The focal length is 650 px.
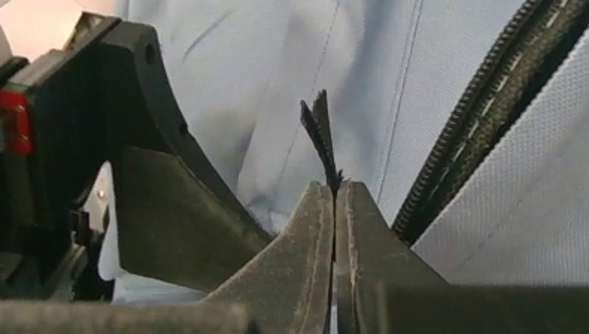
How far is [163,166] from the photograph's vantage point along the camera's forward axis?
0.230m

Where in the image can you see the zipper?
(527,81)

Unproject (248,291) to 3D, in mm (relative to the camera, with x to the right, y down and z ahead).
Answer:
(-6, 16, 86)

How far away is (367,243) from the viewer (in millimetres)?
102

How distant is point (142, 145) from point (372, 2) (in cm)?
13.7

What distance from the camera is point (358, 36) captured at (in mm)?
303

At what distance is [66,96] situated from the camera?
0.652 feet

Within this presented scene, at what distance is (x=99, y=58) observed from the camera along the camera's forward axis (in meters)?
0.214

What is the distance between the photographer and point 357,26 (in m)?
0.303

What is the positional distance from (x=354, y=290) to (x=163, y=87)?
16.1 centimetres

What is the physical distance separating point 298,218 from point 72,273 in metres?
0.137

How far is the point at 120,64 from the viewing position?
0.213 meters

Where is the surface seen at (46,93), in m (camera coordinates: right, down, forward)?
(-0.070, -0.021, 0.189)

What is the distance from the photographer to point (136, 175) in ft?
0.771
